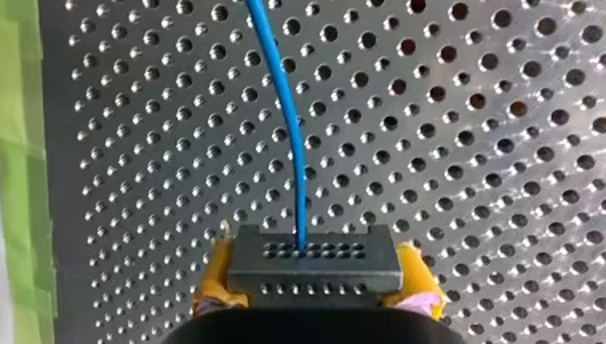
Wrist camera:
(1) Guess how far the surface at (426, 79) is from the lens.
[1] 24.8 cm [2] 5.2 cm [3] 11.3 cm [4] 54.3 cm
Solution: [1]
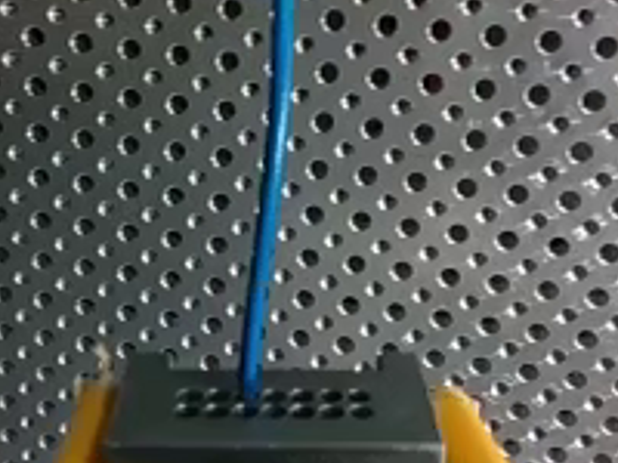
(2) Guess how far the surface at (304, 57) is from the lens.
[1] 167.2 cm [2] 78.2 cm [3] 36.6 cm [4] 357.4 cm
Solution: [3]
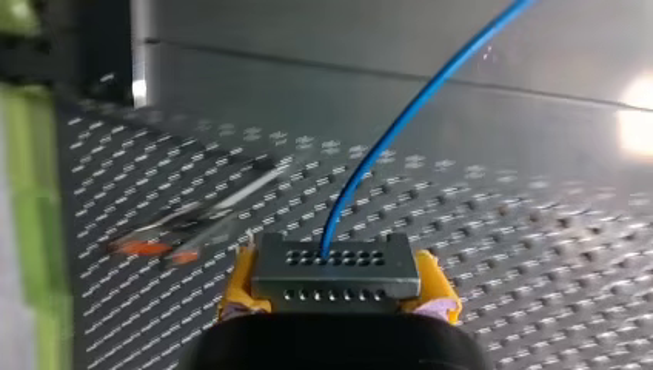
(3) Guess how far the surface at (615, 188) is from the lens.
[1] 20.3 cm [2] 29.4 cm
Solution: [2]
